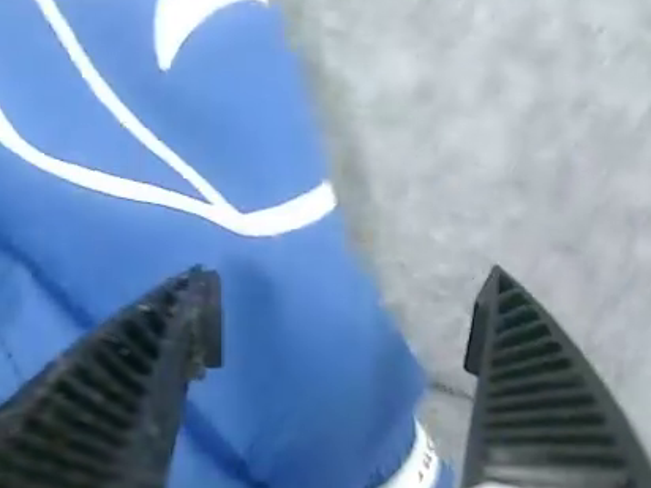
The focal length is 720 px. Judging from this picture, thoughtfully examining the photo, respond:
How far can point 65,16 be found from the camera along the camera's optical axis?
135 mm

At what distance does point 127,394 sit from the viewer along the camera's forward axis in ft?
0.32

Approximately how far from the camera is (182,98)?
0.14 metres

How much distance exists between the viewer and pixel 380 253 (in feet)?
0.58

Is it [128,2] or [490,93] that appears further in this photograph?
[490,93]

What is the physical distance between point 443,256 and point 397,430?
0.04 meters

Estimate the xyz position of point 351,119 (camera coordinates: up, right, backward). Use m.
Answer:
(0.029, 0.006, -0.163)

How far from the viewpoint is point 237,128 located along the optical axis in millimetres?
147

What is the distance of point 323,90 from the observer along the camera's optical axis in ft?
0.52

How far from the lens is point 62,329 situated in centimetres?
13.9

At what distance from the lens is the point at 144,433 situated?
0.09 metres

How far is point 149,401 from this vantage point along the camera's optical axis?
0.323 feet

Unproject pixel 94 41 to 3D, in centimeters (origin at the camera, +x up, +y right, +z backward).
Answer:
(4.0, -4.6, -13.8)

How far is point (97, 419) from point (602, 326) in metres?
0.15

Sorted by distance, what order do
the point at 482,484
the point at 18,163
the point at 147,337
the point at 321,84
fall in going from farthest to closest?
the point at 321,84
the point at 18,163
the point at 147,337
the point at 482,484

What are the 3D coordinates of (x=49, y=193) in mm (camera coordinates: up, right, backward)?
(10, -54, -137)

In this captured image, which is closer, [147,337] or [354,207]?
[147,337]

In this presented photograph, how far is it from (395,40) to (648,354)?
0.11 metres

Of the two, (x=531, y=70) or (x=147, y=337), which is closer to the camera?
(x=147, y=337)

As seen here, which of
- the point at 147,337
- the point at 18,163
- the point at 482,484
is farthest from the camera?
the point at 18,163

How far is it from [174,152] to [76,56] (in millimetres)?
27
